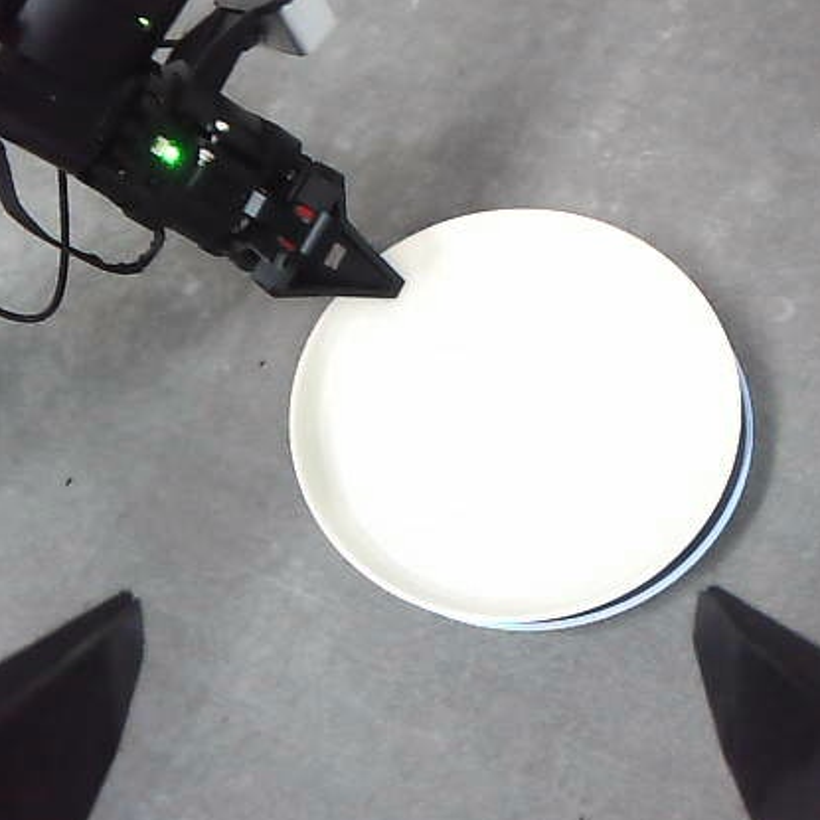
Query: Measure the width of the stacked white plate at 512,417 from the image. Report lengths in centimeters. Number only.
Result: 21.9
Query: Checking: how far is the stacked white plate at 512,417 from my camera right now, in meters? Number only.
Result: 0.434
